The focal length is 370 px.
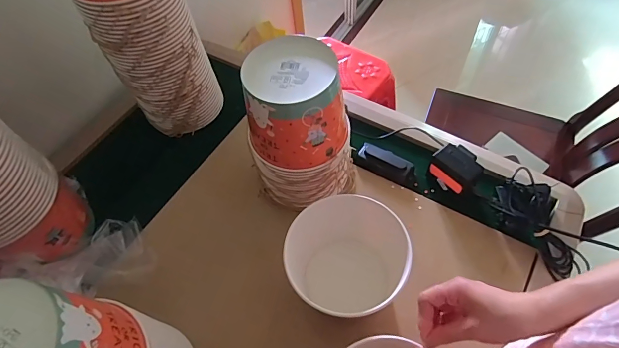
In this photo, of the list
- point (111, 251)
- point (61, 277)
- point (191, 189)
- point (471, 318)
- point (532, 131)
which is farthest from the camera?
point (532, 131)

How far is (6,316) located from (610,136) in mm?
1200

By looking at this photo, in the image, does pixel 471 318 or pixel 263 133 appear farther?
pixel 263 133

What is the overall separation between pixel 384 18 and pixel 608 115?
1423 millimetres

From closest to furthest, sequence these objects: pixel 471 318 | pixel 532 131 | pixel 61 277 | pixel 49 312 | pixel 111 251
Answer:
1. pixel 49 312
2. pixel 471 318
3. pixel 61 277
4. pixel 111 251
5. pixel 532 131

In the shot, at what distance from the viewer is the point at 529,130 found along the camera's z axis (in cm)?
114.2

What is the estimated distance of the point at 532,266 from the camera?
0.577 m

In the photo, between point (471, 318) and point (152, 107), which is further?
point (152, 107)

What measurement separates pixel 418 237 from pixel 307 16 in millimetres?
1778

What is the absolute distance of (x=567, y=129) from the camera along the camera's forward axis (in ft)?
3.578

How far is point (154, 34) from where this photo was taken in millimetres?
592

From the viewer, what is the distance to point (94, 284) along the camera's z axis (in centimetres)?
59.0

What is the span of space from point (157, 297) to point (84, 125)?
0.452 metres

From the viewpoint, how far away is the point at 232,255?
0.627m

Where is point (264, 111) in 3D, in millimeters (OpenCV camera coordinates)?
(-58, -82, 478)

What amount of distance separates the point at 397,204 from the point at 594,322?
354 mm

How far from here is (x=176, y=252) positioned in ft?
2.032

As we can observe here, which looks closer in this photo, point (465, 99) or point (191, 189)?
point (191, 189)

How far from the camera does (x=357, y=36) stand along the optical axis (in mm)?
2118

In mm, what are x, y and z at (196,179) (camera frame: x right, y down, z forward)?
(-215, 10, 702)

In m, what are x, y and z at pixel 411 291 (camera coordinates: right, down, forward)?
(0.156, 0.179, 0.562)

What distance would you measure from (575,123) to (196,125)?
1061mm

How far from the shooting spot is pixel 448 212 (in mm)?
637
